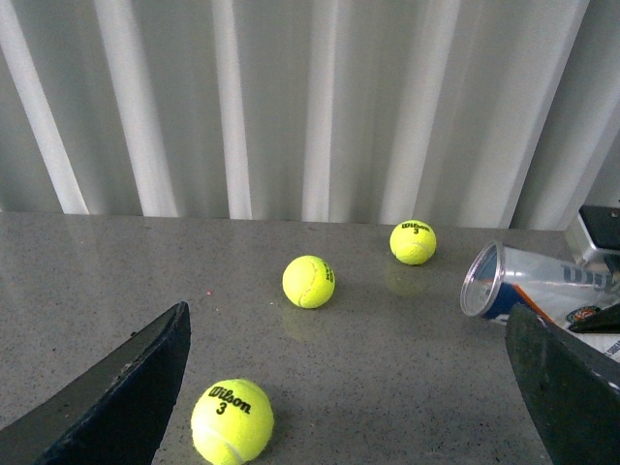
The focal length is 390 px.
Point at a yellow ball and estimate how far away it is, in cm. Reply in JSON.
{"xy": [233, 416], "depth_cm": 30.3}
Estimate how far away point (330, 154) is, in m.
0.627
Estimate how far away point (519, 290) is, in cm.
31.2
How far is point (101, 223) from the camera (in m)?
0.667
